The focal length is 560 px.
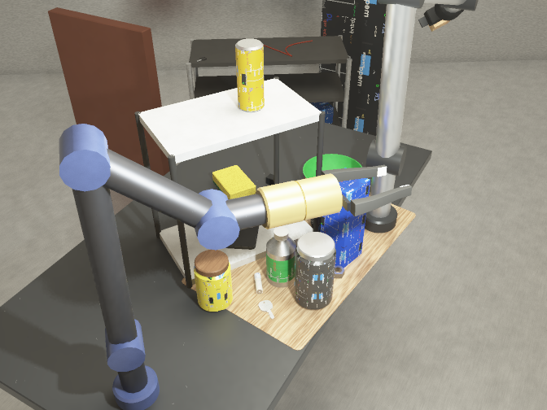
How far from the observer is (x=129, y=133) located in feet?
9.402

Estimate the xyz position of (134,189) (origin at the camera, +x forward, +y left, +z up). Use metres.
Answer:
(0.700, 0.174, 0.019)

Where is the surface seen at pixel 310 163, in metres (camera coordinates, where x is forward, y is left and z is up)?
(1.501, -0.099, 0.112)

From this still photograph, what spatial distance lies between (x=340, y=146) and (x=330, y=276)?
0.633m

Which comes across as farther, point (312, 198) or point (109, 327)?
point (109, 327)

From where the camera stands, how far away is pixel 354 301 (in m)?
2.245

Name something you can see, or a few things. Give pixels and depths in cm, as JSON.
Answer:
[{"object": "bottle", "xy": [280, 259], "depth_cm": 113.3}, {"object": "key", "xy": [266, 307], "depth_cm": 113.6}, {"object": "sponge", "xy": [234, 182], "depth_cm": 143.4}, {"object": "can", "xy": [250, 75], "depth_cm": 105.9}]

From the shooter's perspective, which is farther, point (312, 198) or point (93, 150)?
point (312, 198)

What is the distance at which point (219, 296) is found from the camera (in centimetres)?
110.1

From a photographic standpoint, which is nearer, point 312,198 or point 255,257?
point 312,198

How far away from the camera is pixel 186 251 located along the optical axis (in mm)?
1123

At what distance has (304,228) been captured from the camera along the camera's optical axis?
130.9 centimetres

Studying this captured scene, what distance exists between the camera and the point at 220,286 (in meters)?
1.087

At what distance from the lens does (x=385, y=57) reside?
1.043 meters

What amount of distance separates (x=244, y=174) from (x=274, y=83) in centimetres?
31.8

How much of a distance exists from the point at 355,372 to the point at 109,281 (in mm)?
1390

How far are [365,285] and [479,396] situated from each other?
608 millimetres

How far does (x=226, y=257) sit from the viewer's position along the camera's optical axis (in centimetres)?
109.3
